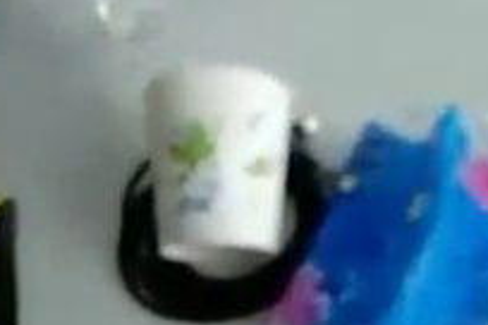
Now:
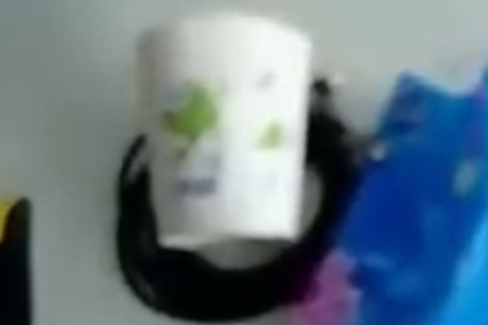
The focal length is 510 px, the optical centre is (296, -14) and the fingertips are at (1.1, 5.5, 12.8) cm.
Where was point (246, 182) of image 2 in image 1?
[238, 203]
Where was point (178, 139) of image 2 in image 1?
[180, 165]
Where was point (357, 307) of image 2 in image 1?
[325, 311]
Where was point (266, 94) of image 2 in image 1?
[255, 132]
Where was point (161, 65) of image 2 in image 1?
[168, 104]
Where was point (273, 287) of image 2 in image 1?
[254, 294]
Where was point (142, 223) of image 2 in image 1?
[144, 236]
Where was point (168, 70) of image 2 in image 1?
[174, 108]
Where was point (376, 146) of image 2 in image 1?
[344, 181]
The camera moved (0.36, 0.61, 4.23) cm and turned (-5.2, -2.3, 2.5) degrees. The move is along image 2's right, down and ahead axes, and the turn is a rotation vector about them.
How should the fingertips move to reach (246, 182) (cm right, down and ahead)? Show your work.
Same point in image 1: (238, 203)
Lens distortion: too large to triangulate
Depth by eye ~ 16.2 cm
Right of the camera ~ -1.7 cm
Down from the camera ~ 6.6 cm
From the fingertips = (right, down, depth) - fingertips = (-1.7, 6.6, 16.2) - (1.1, 5.5, 12.8) = (-2.8, 1.1, 3.4) cm
Between the fingers? no
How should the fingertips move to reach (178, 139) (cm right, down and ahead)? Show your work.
Same point in image 1: (180, 165)
Lens distortion: noticeable, but triangulation still works here
With the camera's turn undone = (180, 165) rotated by (5.2, 2.3, -2.5) degrees = (211, 118)
Parallax in x = 211 - 178 = 33 px
Pixels from centre = 211 - 296 = -85 px
Depth = (focal length * move right - pixels from centre * move ahead) / parallax = (510 * 0.36 - (-85) * 4.23) / 33 = (183.6 - (-359.55)) / 33 = 543.15 / 33 = 16.5 cm
Right of the camera ~ -4.0 cm
Down from the camera ~ 5.2 cm
From the fingertips = (right, down, depth) - fingertips = (-4.0, 5.2, 16.5) - (1.1, 5.5, 12.8) = (-5.1, -0.3, 3.7) cm
Between the fingers? no
